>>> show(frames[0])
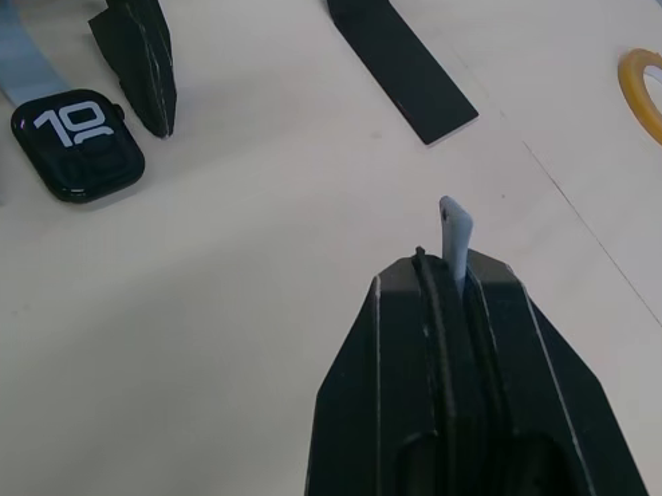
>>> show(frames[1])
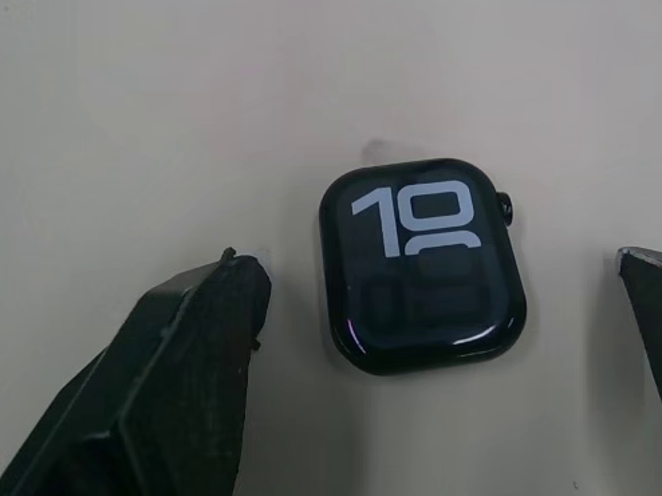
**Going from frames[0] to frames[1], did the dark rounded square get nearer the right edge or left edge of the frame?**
right edge

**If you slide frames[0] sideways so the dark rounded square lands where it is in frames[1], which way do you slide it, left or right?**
right

